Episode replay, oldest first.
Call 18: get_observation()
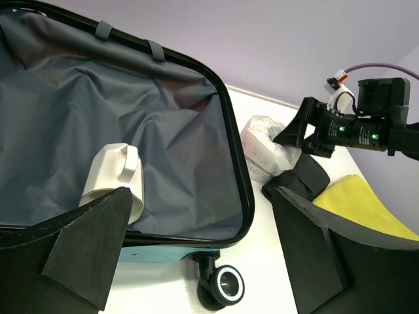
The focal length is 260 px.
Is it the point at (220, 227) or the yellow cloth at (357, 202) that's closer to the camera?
The point at (220, 227)
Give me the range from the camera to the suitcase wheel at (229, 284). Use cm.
Approximately 37.0 cm
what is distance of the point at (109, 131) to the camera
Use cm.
Approximately 47.7 cm
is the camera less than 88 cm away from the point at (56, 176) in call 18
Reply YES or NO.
YES
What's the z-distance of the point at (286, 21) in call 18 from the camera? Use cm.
Approximately 67.5 cm
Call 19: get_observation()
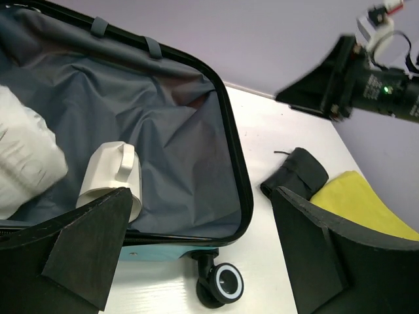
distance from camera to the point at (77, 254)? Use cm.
Approximately 9.1 cm
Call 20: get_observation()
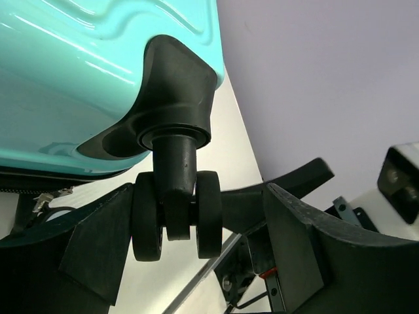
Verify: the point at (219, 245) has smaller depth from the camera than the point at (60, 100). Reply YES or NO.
NO
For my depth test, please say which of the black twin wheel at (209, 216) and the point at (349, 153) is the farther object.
The point at (349, 153)
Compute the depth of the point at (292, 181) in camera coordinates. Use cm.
Approximately 22.4 cm
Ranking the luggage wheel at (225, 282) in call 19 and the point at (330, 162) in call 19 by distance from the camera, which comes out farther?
The point at (330, 162) in call 19
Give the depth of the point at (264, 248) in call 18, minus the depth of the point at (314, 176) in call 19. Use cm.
-15.6 cm
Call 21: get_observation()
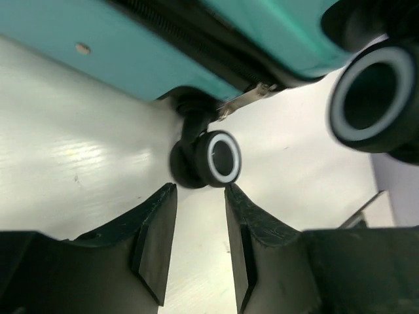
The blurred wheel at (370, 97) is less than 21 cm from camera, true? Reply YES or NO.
YES
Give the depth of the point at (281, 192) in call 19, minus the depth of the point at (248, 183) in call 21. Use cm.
-19.8 cm
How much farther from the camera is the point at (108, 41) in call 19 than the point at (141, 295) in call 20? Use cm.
15.1 cm
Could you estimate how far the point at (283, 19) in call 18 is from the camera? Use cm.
Approximately 66.7 cm
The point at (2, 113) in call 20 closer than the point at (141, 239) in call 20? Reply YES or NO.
YES
